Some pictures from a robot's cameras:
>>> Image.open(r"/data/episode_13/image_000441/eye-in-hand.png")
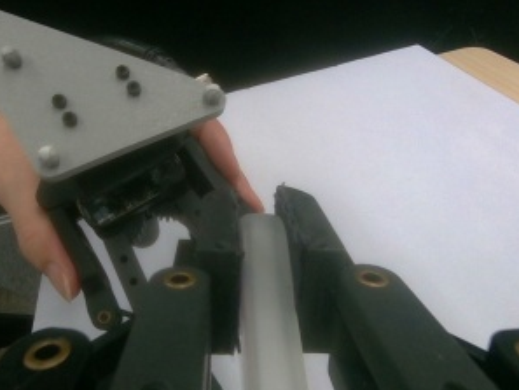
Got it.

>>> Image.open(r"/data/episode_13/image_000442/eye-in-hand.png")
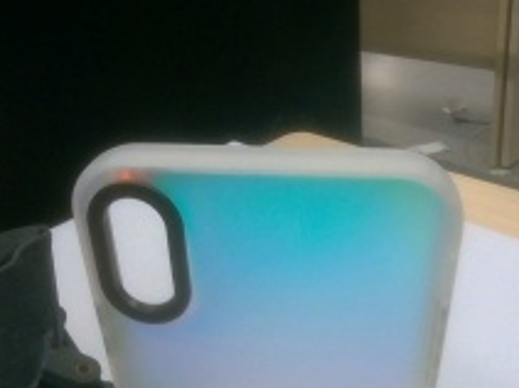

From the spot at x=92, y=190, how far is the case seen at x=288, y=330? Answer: About 1.6 inches, straight-line.
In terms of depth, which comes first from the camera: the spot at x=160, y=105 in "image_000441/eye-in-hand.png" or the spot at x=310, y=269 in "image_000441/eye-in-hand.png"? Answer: That would be the spot at x=310, y=269 in "image_000441/eye-in-hand.png".
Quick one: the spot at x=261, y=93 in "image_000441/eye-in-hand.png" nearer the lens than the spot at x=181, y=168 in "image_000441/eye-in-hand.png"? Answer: no
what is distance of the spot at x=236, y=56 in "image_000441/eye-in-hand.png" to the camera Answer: Its depth is about 35.9 inches.
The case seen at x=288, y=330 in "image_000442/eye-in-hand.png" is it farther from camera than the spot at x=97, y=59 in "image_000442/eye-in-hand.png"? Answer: no
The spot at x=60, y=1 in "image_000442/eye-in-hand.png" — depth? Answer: Looks like 37.7 inches.
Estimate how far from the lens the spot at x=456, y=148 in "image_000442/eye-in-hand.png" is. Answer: That's 75.7 inches.
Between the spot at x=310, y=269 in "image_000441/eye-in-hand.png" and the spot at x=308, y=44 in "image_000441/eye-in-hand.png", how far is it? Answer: Around 40.7 inches, point to point.
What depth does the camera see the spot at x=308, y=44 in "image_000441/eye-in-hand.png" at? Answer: Around 40.2 inches.
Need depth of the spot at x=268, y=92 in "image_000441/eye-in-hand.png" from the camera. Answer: Estimated at 19.4 inches.
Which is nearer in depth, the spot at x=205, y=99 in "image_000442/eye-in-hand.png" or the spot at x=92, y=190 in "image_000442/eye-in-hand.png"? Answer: The spot at x=92, y=190 in "image_000442/eye-in-hand.png" sits closer.
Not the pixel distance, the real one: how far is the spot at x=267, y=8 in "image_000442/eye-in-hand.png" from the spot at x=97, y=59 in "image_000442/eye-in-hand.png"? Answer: That's roughly 24.0 inches.
